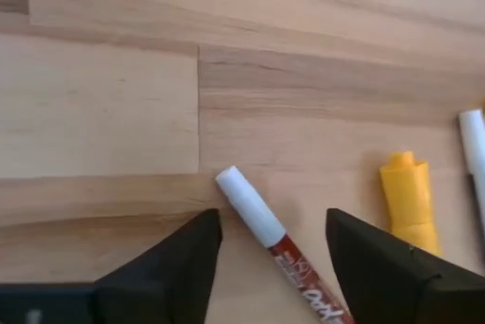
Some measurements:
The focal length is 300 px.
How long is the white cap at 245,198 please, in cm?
It's about 2.6cm long.
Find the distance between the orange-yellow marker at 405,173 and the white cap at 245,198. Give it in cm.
Roughly 5.6cm.
